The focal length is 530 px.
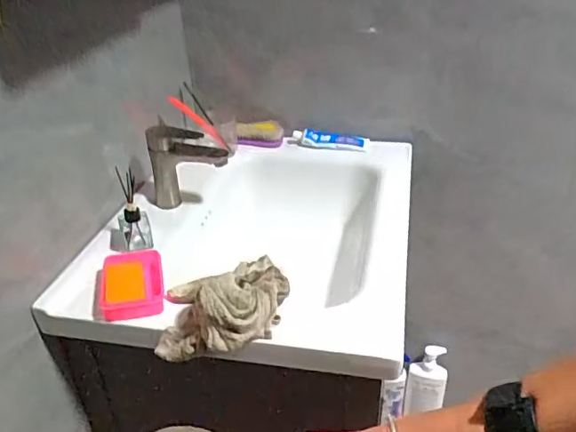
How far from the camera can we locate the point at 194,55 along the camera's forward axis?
3.317 ft

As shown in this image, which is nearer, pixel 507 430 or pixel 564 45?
pixel 507 430

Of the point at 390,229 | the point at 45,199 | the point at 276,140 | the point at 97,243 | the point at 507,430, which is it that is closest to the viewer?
the point at 507,430

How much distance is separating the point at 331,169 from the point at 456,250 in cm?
32.8

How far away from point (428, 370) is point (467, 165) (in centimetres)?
58.3

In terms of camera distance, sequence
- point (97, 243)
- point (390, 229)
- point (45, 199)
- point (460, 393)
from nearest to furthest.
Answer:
1. point (45, 199)
2. point (97, 243)
3. point (390, 229)
4. point (460, 393)

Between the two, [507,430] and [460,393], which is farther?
[460,393]

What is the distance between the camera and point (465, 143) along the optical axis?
43.60 inches

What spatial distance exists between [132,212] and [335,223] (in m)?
0.539

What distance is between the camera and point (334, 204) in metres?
1.160

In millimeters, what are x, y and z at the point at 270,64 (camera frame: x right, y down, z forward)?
(-35, -304, 1059)

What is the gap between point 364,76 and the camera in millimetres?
1046

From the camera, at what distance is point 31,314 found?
26.49 inches

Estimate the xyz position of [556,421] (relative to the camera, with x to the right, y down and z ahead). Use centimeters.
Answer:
(18.8, 14.5, 37.1)

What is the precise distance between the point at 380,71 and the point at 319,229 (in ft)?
1.232

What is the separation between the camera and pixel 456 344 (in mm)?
1351

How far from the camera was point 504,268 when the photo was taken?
119.0 centimetres

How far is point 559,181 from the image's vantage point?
108.8 cm

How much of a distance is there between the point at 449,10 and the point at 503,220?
0.451m

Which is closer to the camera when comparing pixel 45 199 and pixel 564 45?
pixel 45 199

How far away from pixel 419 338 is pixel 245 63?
31.56 inches

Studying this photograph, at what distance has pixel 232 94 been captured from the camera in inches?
44.69

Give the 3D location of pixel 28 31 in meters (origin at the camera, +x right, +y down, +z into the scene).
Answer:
(-0.297, -0.211, 0.605)
